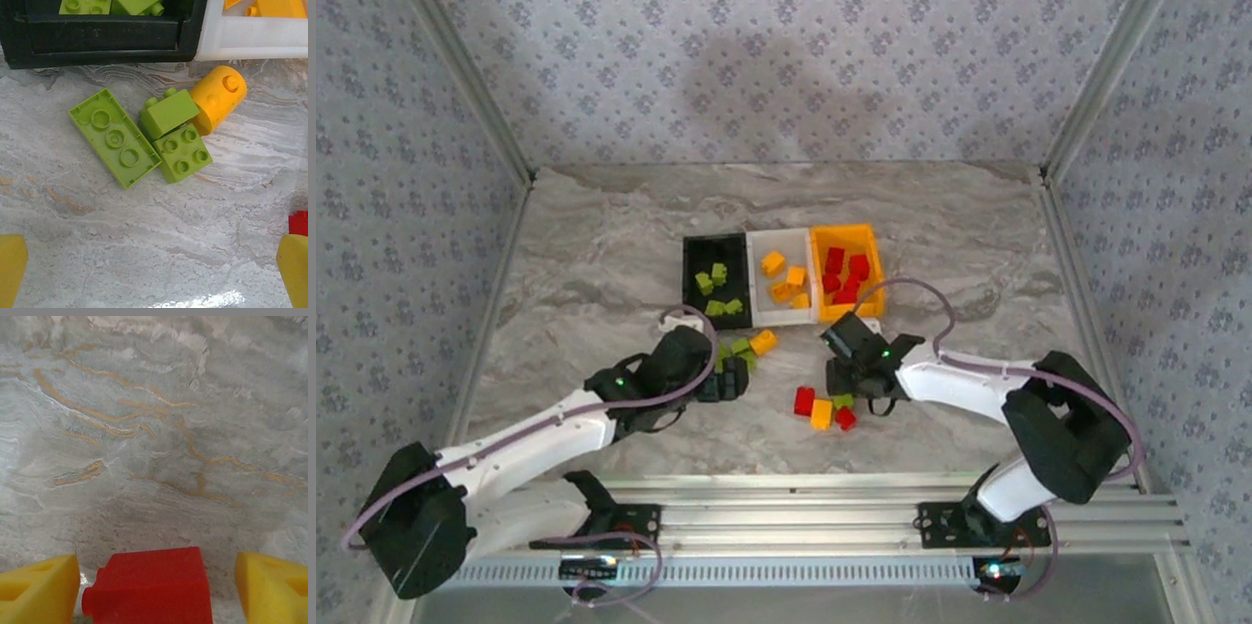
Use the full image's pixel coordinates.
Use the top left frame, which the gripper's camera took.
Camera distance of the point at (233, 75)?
About 18 centimeters.

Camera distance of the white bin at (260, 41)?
About 19 centimeters.

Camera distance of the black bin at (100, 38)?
About 15 centimeters.

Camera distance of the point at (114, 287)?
About 16 centimeters.

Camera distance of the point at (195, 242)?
About 18 centimeters.

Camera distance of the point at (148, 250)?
About 17 centimeters.

